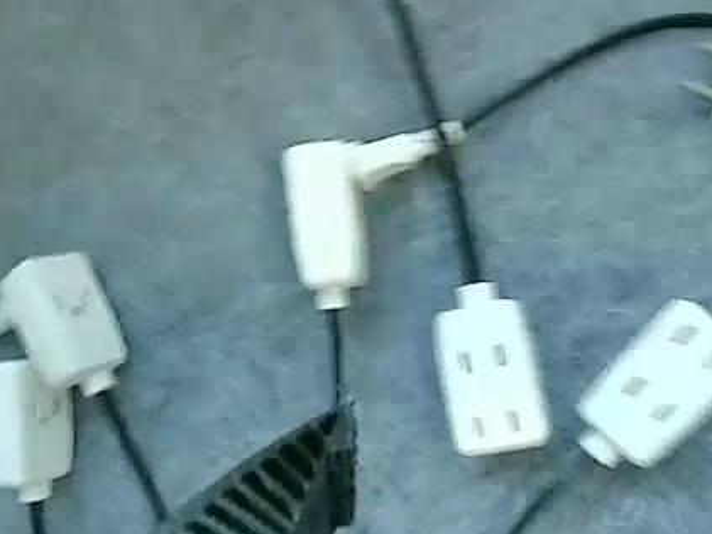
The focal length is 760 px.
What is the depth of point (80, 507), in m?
0.319
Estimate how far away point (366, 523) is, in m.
0.285
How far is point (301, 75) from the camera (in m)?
0.303
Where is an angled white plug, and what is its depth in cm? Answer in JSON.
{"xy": [486, 357], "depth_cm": 26.1}
